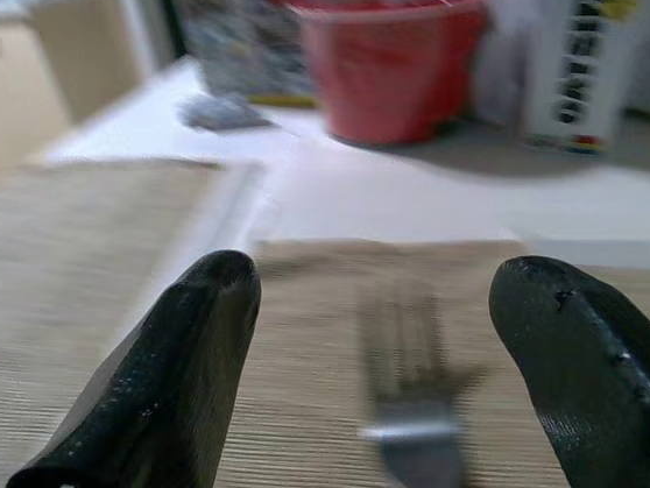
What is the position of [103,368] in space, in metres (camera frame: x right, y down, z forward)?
(-0.029, 0.016, 0.062)

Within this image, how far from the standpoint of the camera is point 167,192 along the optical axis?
11.42 inches

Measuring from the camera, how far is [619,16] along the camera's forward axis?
223 millimetres

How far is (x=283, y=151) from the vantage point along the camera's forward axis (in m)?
0.33

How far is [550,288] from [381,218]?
165 millimetres

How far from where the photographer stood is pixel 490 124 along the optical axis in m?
0.31

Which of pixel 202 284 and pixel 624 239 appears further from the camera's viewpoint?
pixel 624 239

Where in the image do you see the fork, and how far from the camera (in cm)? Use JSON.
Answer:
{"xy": [416, 432], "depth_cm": 13.7}

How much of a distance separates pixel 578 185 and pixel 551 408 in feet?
0.66

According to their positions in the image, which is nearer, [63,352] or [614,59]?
[63,352]

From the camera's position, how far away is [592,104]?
254 mm

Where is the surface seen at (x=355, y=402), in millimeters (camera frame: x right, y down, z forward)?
(10, 51, 151)

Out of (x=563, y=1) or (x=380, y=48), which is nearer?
(x=563, y=1)

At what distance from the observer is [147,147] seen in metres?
0.36

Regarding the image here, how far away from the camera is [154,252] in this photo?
0.780 feet

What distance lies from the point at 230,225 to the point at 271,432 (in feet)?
0.43

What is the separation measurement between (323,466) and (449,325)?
69mm

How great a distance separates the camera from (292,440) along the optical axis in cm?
14.3
